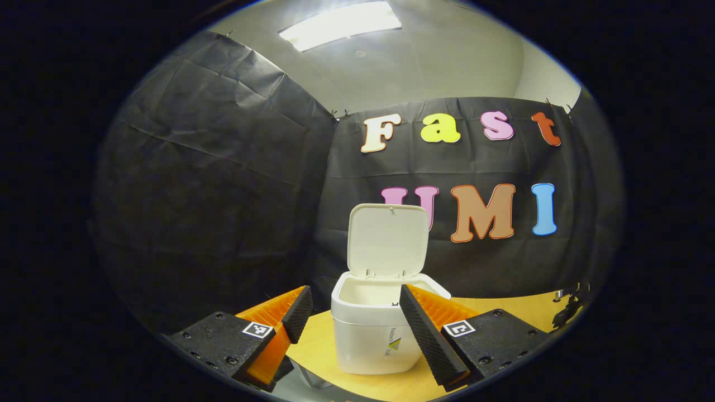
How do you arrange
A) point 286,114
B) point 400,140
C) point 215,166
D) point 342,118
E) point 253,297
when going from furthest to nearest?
point 342,118, point 400,140, point 286,114, point 253,297, point 215,166

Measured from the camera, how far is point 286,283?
796 millimetres

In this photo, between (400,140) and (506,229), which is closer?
(506,229)

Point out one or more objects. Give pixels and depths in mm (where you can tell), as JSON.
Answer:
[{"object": "white desktop bin", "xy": [373, 334], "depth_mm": 235}, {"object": "dark clamp", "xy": [569, 307]}]

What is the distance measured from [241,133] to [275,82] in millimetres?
413

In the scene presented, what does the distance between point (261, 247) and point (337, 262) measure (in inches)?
19.79

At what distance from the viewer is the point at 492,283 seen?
60.1cm

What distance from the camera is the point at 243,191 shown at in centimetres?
59.1

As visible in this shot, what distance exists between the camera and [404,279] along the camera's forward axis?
37.9 centimetres

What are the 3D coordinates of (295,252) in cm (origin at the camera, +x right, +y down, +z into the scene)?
(-33.9, 30.5, 88.8)

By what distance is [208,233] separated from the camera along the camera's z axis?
1.442 feet

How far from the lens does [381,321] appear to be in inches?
9.14

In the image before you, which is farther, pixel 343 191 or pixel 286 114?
pixel 343 191

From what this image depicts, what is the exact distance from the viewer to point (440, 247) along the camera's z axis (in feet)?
2.521

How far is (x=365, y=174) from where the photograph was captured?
1036mm

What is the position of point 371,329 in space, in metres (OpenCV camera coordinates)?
(0.024, 0.253, 0.234)

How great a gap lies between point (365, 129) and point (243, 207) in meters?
0.953

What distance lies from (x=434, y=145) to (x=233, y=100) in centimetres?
101.5
